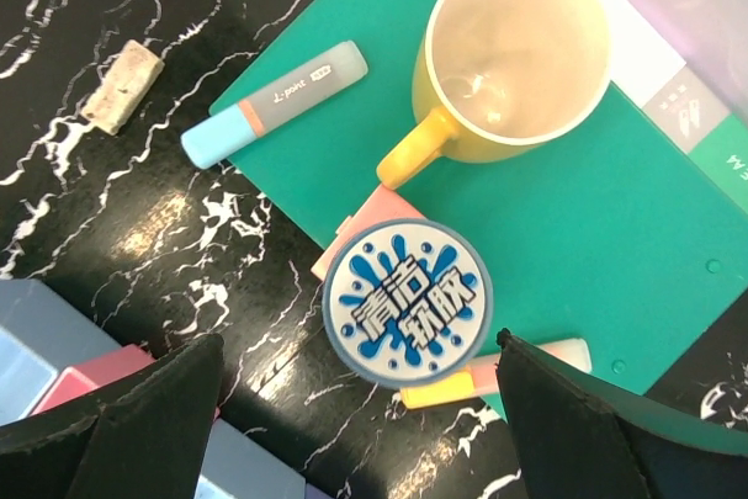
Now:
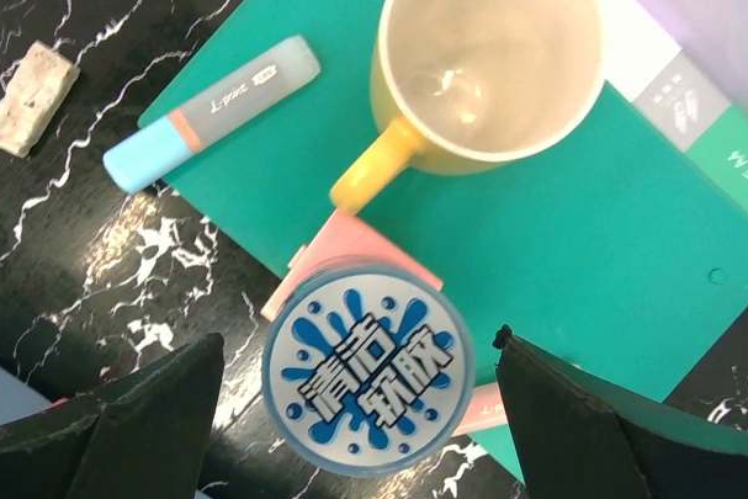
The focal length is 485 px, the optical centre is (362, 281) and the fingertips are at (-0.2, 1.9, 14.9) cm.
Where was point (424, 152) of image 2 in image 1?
[458, 137]
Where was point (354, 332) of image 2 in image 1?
[398, 269]
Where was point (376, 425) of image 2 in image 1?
[411, 346]
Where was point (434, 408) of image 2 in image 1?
[459, 335]
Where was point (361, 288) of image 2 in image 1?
[405, 234]
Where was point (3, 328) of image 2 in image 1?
[84, 281]
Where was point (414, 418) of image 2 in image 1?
[442, 342]
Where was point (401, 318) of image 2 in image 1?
[435, 260]
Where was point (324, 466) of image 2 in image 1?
[368, 378]
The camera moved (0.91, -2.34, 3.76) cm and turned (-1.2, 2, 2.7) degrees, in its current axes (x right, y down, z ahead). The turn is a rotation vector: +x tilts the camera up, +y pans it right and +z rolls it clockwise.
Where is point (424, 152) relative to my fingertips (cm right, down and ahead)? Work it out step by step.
Same point in image 1: (458, 137)
Lens distortion: small
Corrected for the turn = (458, 137) rotated by (1.2, -2, -2.7) degrees = (434, 123)
Parallax in y = 123 - 152 = -29 px
Pixels from centre = 123 - 281 = -158 px
Depth = (focal length × move down - pixels from centre × move ahead) / parallax = (485 × (-2.34) - (-158) × 3.76) / (-29) = (-1134.9 - (-594.08)) / (-29) = -540.82 / (-29) = 18.6 cm
Right of the camera = (x - centre x) × depth / focal length = (424 - 362) × 18.6 / 485 = 2.4 cm
Down from the camera = (y - centre y) × depth / focal length = (152 - 281) × 18.6 / 485 = -4.9 cm
From the fingertips = (right, down, depth) - fingertips = (2.4, -4.9, 18.6) - (-0.2, 1.9, 14.9) = (2.6, -6.8, 3.7) cm
Between the fingers? no
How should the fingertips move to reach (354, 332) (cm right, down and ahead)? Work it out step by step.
Same point in image 1: (398, 269)
Lens distortion: small
Corrected for the turn = (398, 269) rotated by (1.2, -2, -2.7) degrees = (380, 258)
Parallax in y = 258 - 332 = -74 px
Pixels from centre = 258 - 281 = -23 px
Depth = (focal length × move down - pixels from centre × move ahead) / parallax = (485 × (-2.34) - (-23) × 3.76) / (-74) = (-1134.9 - (-86.48)) / (-74) = -1048.42 / (-74) = 14.2 cm
Right of the camera = (x - centre x) × depth / focal length = (354 - 362) × 14.2 / 485 = -0.2 cm
Down from the camera = (y - centre y) × depth / focal length = (332 - 281) × 14.2 / 485 = 1.5 cm
From the fingertips = (right, down, depth) - fingertips = (-0.2, 1.5, 14.2) - (-0.2, 1.9, 14.9) = (0.0, -0.4, -0.7) cm
Between the fingers? yes
